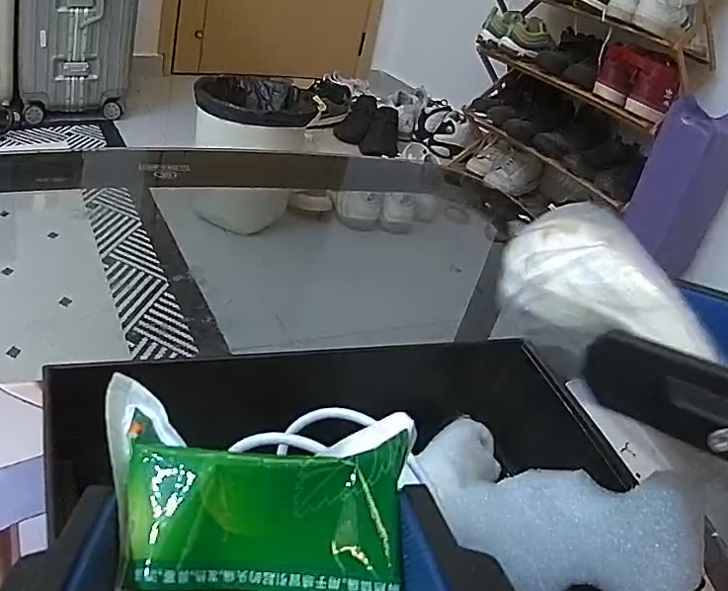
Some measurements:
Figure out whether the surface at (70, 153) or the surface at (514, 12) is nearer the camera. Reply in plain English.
The surface at (70, 153) is closer to the camera.
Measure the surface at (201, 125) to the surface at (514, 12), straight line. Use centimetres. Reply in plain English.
Estimated: 109.9 centimeters.
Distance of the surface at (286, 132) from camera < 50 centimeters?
No
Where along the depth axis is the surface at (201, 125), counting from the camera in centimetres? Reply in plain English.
About 116.0 centimeters.
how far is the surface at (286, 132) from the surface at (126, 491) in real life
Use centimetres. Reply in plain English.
About 110.6 centimeters, straight-line.
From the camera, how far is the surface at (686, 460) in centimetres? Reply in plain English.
It's about 13.2 centimeters away.
